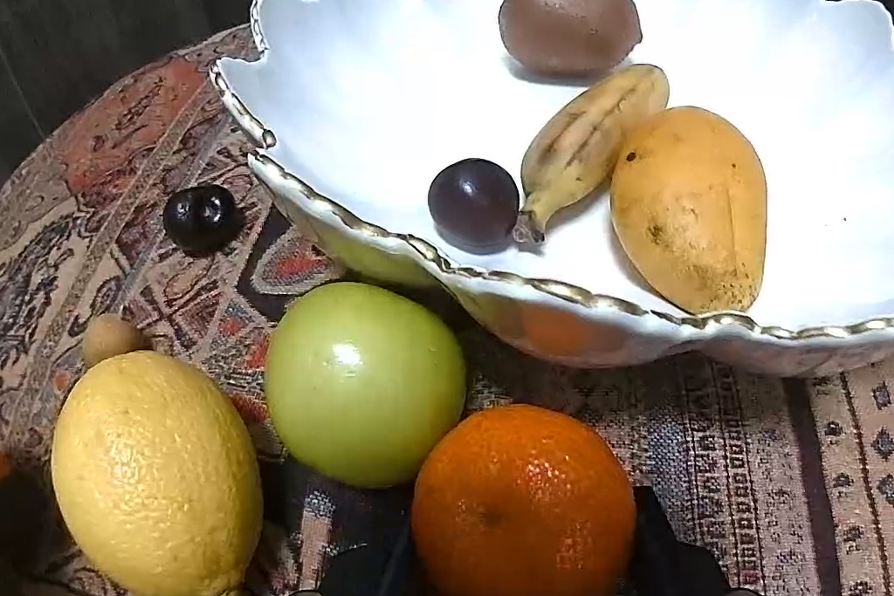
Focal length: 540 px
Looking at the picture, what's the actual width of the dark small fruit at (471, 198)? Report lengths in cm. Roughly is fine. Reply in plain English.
A gripper closing on the dark small fruit at (471, 198) needs an opening of about 3 centimetres.

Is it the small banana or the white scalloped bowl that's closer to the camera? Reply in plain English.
In this photo, of the small banana and the white scalloped bowl, the one closer to the camera is the small banana.

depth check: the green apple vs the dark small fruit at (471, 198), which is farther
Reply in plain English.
Between the green apple and the dark small fruit at (471, 198), the more distant from the lens is the dark small fruit.

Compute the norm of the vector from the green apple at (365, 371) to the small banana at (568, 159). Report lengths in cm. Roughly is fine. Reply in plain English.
The small banana at (568, 159) lies at a distance from the green apple at (365, 371) of about 9 centimetres.

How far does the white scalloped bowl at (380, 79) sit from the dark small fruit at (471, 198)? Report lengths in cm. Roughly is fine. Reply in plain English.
The white scalloped bowl at (380, 79) lies at a distance from the dark small fruit at (471, 198) of about 9 centimetres.

